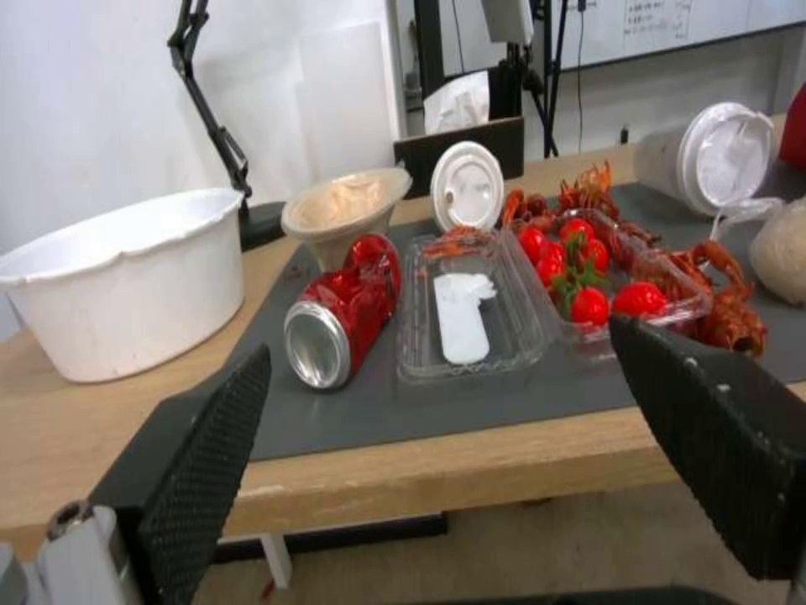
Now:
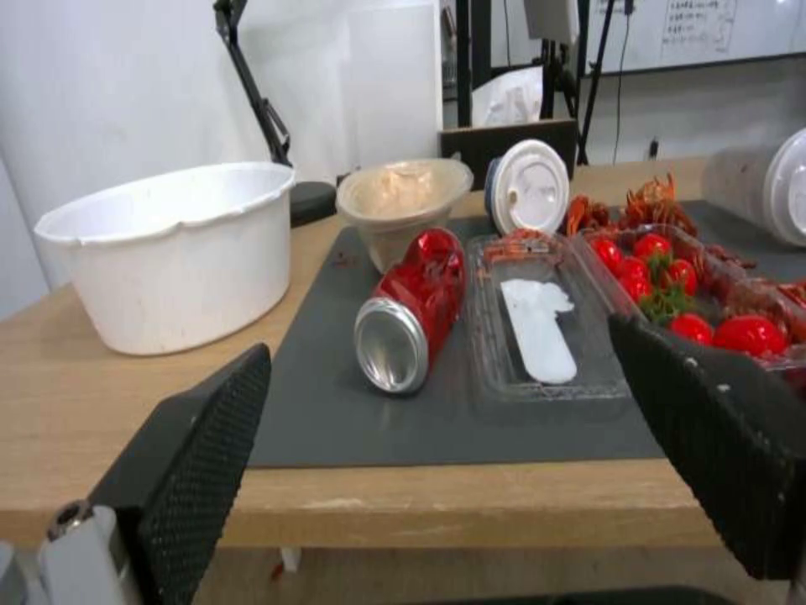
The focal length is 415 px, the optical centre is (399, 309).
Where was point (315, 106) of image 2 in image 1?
[274, 129]
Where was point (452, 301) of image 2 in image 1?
[383, 299]
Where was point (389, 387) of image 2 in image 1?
[318, 384]
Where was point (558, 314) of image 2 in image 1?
[482, 301]
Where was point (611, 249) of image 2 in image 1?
[538, 237]
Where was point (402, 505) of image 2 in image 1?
[319, 486]
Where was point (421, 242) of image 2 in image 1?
[355, 248]
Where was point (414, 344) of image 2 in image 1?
[335, 341]
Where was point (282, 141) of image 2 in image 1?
[240, 166]
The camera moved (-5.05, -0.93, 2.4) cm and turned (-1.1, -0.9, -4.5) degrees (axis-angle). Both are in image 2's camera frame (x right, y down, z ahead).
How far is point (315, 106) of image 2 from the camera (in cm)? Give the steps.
Match in image 1: (274, 129)
Lens distortion: small, but non-square pixels can throw off triangulation
Depth by eye ≈ 78.4 cm
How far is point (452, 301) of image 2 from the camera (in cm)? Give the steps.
Match in image 1: (383, 299)
Lens distortion: small
Without the rotation = (383, 299) rotated by (1.1, 0.9, 4.5) degrees = (391, 290)
Parallax in x = 391 - 452 = -61 px
Pixels from centre = 391 - 399 = -8 px
Depth = (focal length · move right - pixels from centre · move ahead) / parallax = (415 · (-5.05) - (-8) · 2.4) / (-61) = (-2095.75 - (-19.2)) / (-61) = -2076.55 / (-61) = 34.0 cm
